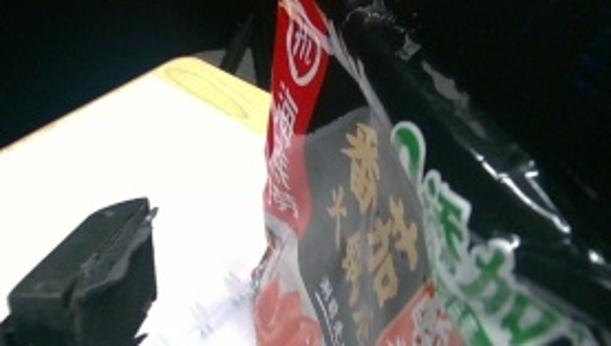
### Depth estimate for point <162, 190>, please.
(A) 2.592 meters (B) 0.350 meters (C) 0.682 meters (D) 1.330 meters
(B) 0.350 meters

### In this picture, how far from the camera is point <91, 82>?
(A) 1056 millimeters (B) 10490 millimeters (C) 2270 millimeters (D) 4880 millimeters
(A) 1056 millimeters

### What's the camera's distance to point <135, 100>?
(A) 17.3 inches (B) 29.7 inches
(A) 17.3 inches

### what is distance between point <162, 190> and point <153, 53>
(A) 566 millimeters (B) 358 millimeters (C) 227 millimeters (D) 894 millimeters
(D) 894 millimeters

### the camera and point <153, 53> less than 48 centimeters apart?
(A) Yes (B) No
(B) No

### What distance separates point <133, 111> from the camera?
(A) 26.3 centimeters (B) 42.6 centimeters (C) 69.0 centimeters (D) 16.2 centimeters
(B) 42.6 centimeters

